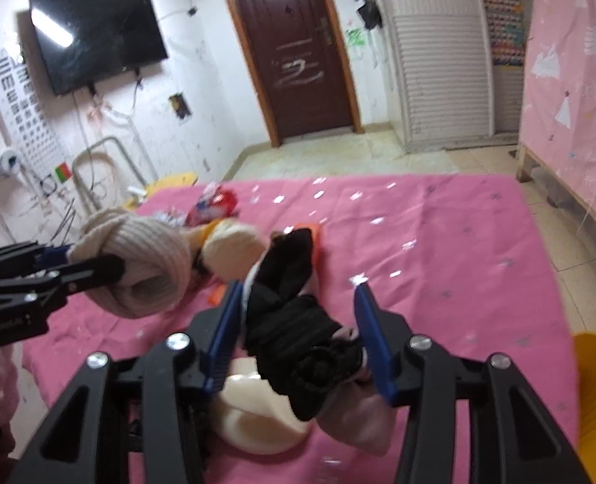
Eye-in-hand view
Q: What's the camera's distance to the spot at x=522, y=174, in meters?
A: 1.290 meters
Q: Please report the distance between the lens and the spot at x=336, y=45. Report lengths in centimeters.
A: 196.8 centimeters
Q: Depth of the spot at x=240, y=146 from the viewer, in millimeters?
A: 2604 millimeters
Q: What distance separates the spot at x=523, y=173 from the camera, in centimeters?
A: 128.2 centimeters
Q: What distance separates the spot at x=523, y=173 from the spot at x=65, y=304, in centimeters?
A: 196.1 centimeters
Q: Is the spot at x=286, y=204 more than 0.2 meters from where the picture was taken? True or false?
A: true
